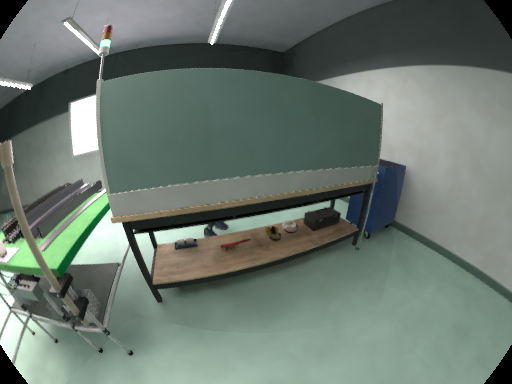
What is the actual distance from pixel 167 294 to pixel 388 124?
134.79 inches

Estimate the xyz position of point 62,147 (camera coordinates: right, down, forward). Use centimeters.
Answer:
(-516.7, -118.8, 265.8)

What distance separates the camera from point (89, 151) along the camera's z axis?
3.058 m

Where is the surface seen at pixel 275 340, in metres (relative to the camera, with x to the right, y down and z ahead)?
(0.132, 1.009, 0.922)

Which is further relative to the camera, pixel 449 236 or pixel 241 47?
pixel 241 47

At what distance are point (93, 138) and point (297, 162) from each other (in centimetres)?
482.6

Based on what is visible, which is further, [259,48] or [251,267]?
[259,48]

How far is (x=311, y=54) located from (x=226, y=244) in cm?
424.7

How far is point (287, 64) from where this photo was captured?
407.1 centimetres

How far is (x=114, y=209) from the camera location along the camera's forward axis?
80.6 centimetres

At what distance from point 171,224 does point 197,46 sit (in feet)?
15.052

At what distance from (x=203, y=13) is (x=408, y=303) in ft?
16.498

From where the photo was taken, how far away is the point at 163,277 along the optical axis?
3.804 feet

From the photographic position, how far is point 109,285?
0.847 m

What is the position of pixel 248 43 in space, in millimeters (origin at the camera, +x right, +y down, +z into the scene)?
(-196, -3874, 3559)

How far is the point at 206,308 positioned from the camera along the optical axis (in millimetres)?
1174

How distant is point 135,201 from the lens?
0.847 meters

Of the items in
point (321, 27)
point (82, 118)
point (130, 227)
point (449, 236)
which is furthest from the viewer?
point (82, 118)

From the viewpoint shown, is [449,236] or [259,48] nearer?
[449,236]

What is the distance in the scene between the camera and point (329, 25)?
2.343 metres

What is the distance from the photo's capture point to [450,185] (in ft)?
4.135

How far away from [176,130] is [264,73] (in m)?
0.593

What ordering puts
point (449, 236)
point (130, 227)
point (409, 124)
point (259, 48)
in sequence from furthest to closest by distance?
point (259, 48), point (409, 124), point (449, 236), point (130, 227)
